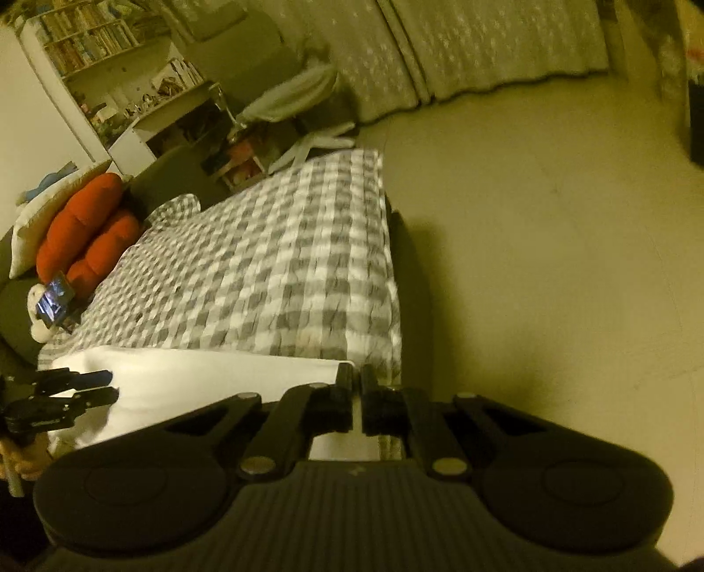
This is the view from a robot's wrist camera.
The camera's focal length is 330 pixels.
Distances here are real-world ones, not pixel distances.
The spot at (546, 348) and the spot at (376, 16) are 1.696 m apart.
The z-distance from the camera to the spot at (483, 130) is 1.174 m.
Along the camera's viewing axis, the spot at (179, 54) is 1.510 m out.
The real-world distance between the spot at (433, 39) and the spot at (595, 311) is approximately 1.537 m.
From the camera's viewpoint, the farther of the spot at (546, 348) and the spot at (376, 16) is the spot at (376, 16).
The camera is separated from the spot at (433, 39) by 1.270 m.
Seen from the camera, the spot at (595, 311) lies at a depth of 0.509 m.
